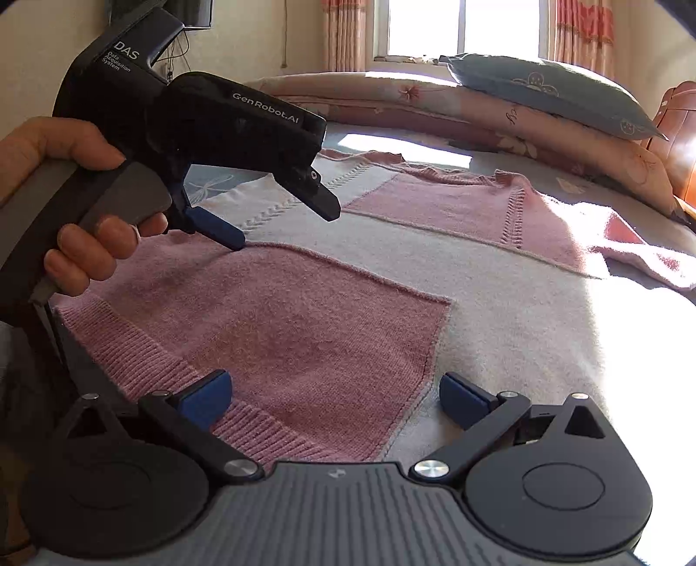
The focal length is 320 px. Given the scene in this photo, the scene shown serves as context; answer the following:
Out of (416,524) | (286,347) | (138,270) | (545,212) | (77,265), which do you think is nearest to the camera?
(416,524)

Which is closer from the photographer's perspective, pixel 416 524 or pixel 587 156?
pixel 416 524

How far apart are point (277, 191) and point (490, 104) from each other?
79.1cm

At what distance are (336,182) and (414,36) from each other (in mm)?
2668

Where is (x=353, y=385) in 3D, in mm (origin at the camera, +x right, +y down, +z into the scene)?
(8, 41, 153)

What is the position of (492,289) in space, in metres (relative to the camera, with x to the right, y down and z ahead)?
(0.112, -0.008, 0.216)

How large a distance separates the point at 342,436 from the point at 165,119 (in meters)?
0.17

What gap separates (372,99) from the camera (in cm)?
95.9

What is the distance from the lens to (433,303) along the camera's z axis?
7.98 inches

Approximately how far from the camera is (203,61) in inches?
62.36

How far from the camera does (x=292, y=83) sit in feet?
3.58

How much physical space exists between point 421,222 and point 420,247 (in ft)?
0.18

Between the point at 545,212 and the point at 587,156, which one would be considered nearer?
the point at 545,212

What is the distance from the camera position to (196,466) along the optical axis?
0.06 metres

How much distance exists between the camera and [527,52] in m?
1.60

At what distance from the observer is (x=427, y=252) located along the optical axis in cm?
25.6

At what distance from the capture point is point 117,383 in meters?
0.15

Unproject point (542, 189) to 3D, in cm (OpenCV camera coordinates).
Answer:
(37.1, -20.0, 47.8)

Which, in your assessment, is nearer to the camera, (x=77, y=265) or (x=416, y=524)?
(x=416, y=524)

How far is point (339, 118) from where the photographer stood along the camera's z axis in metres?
1.05

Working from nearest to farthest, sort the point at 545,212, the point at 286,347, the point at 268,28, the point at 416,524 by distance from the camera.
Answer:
the point at 416,524 < the point at 286,347 < the point at 545,212 < the point at 268,28

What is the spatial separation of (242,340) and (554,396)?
0.18 metres

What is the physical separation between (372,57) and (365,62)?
0.275 ft
